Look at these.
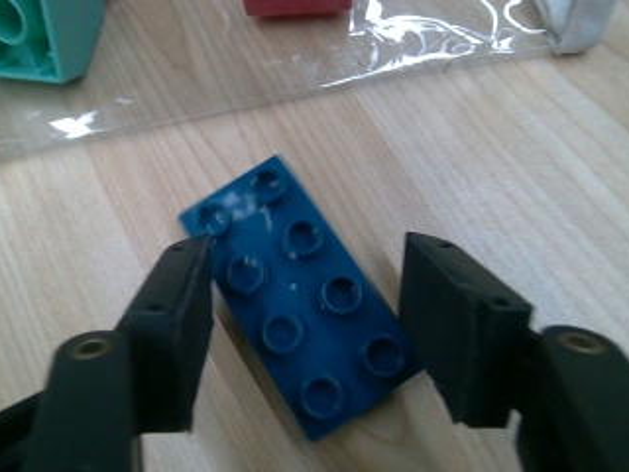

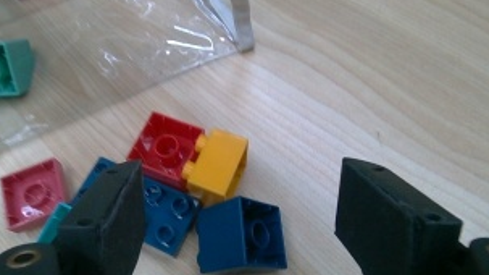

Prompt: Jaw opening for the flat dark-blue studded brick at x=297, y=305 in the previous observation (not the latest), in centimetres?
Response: Just about 3.3 centimeters.

